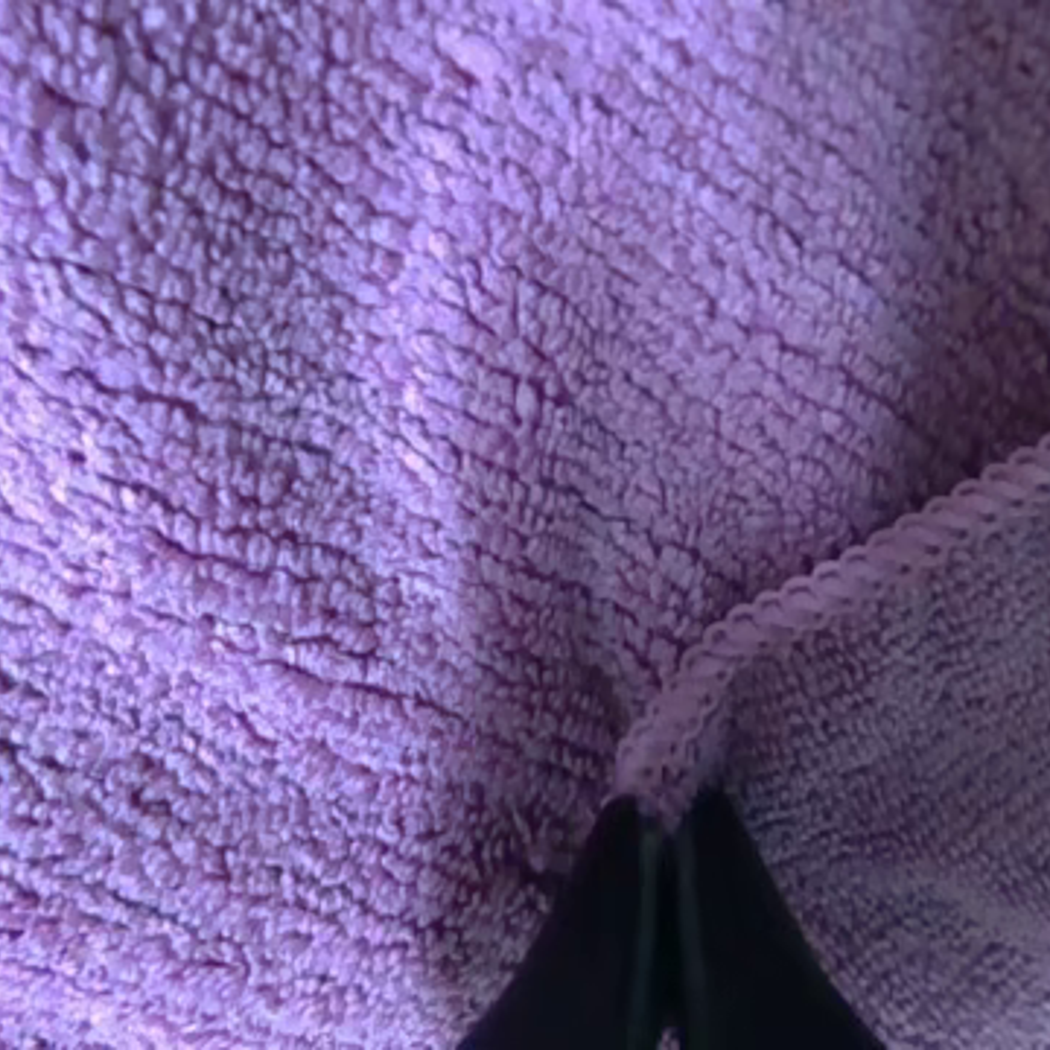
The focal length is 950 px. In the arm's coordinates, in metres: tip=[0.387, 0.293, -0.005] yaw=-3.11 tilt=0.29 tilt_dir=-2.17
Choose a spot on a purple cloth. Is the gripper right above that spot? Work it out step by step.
Purple cloth: at (348, 348)
Where the gripper would land: (649, 862)
Offset right in the image ≈ -0.026 m
Offset up in the image ≈ 0.052 m
Image right, in the arm's axes = (cos(yaw), sin(yaw)) = (cos(-3.11), sin(-3.11)) = (-1.000, -0.032)
Image up, in the arm's axes = (-sin(yaw), cos(yaw)) = (0.032, -1.000)
Move = offset right × image right + offset up × image up = -0.026 × (-1.000, -0.032) + 0.052 × (0.032, -1.000) = (0.028, -0.051) m
Goal = tip + move = (0.387, 0.293) + (0.028, -0.051) = (0.415, 0.242) m
Length of the move = √(0.028² + (-0.051)²) = 0.058 m
Lined up (within 0.02 m)? 0.058 ≥ 0.02, so no
